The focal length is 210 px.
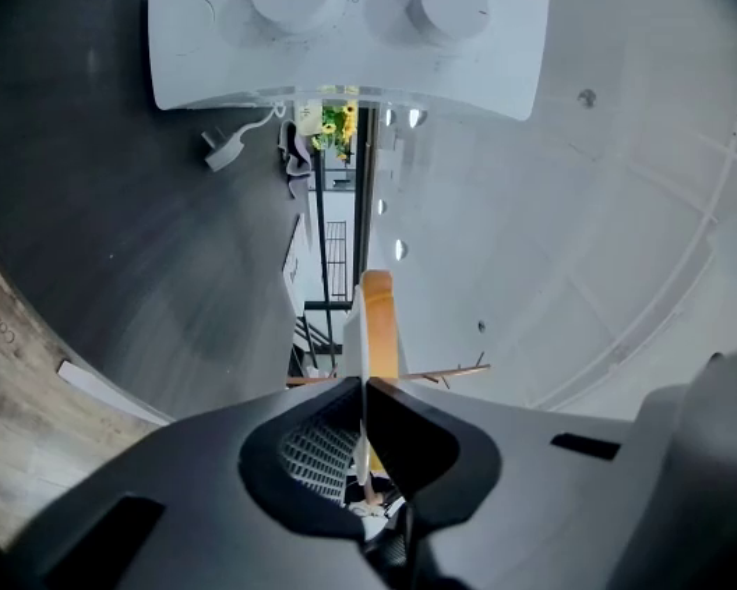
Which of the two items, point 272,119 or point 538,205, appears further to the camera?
point 538,205

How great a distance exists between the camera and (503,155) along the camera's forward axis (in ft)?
8.62

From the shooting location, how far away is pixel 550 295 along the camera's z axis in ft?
7.60

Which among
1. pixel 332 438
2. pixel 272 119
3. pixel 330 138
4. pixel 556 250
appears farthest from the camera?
pixel 556 250

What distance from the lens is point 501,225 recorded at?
3017mm

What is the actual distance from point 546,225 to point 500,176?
1.17 m

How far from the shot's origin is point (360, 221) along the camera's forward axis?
3.120 ft

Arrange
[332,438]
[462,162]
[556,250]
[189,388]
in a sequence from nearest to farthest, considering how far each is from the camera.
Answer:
[332,438] → [189,388] → [556,250] → [462,162]

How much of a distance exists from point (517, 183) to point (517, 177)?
8.7cm

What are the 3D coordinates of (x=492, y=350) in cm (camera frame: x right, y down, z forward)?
(218.9, 101.7, 345.6)

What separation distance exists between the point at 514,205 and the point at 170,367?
3772mm

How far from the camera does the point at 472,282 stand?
390.7cm

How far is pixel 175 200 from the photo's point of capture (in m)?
0.12

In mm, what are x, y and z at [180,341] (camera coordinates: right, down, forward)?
(-156, 42, 140)

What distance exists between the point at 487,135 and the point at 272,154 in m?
4.10

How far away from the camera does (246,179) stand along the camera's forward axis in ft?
0.80

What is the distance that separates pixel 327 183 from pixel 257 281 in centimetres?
749.0

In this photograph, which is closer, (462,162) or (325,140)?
(325,140)

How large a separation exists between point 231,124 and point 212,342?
251 mm

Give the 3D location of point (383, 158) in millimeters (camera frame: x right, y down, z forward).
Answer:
(486, -4241, 5793)

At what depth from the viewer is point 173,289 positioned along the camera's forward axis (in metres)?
0.13

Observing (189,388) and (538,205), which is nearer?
(189,388)

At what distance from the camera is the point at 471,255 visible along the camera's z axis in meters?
3.85
